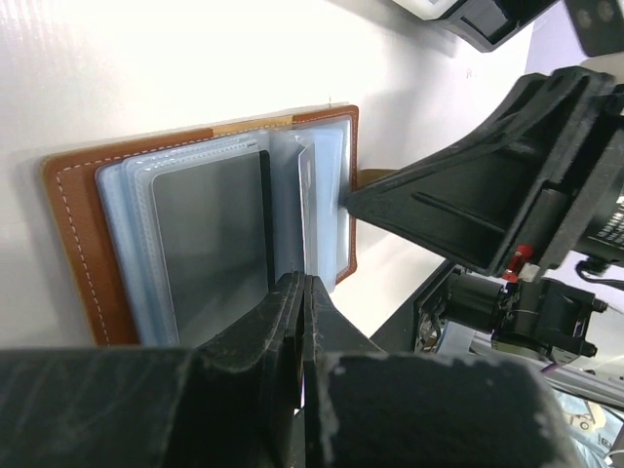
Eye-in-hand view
- the spot at pixel [301, 164] range from camera (millimeters): 158
- farther target (the spot at pixel [200, 113], the spot at pixel [80, 179]): spot at pixel [200, 113]
- the spot at pixel [5, 108] camera distance (millimeters): 92
